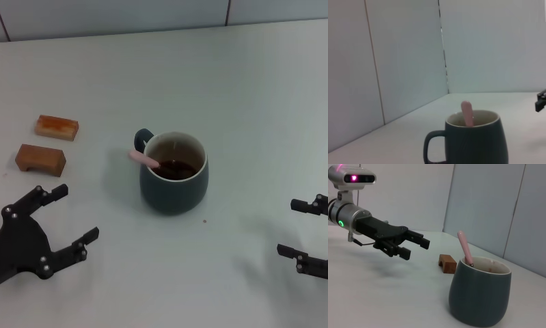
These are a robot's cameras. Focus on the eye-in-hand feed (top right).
How far is the cup at 475,144 from me, looking through this camera? Round it. Tell me briefly.
The camera is separated from the cup at 475,144 by 27 centimeters.

How far is pixel 512,128 from me, looking through this camera? Round it. Tell me briefly.
The camera is separated from pixel 512,128 by 47 centimeters.

How far is pixel 534,54 from me, looking through this camera? Round it. Tell me briefly.
The camera is separated from pixel 534,54 by 74 centimeters.

How far is pixel 341,27 from me, looking through this camera? Round it. Tell me briefly.
The camera is separated from pixel 341,27 by 50 centimeters.

How far is pixel 520,93 from me, looking through this camera? Round it. Tell me briefly.
The camera is separated from pixel 520,93 by 76 centimeters.

